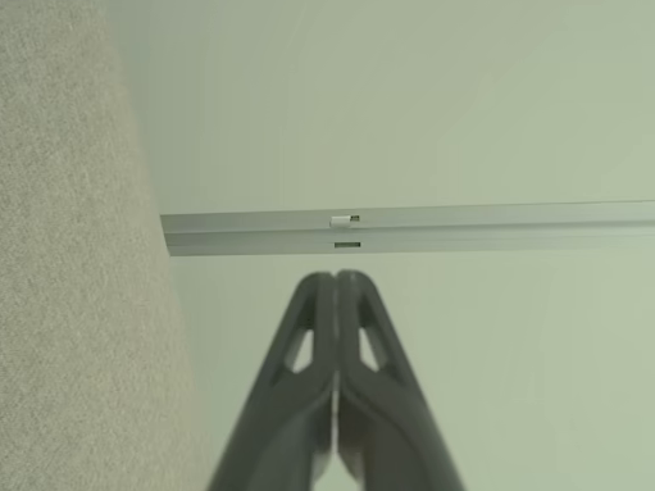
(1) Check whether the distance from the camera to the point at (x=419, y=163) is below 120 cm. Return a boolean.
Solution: True
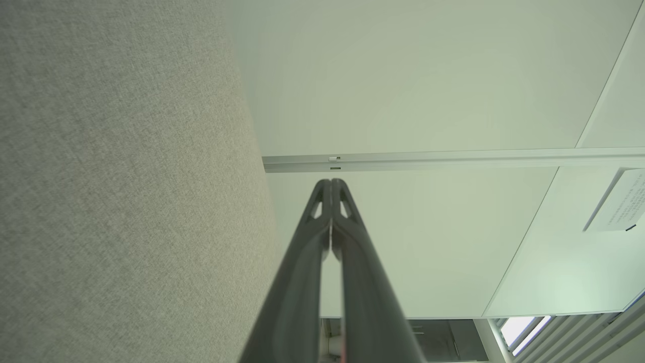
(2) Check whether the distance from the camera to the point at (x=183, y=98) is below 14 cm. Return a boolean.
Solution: False
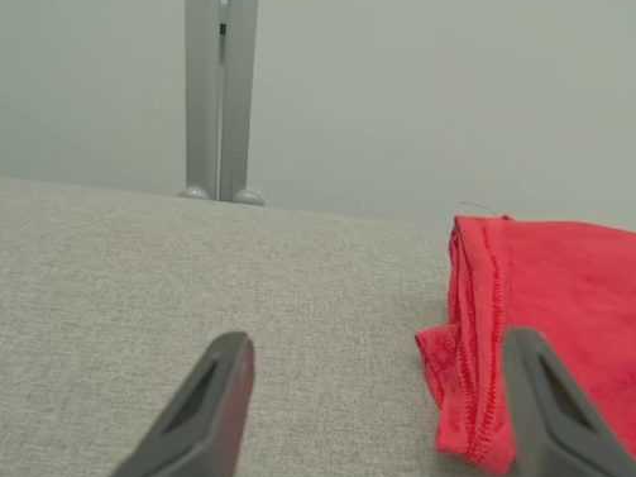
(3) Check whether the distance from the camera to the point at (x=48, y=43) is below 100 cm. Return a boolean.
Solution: True
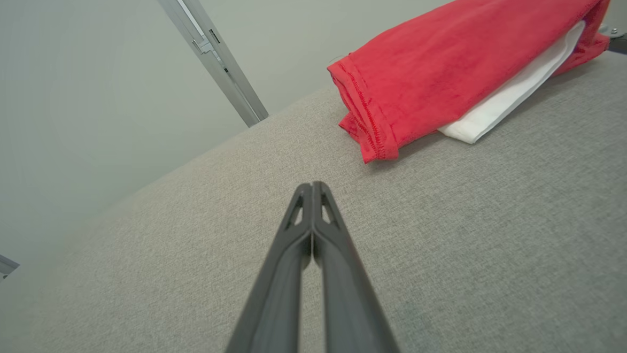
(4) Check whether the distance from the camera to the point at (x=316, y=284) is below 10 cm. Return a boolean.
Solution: False
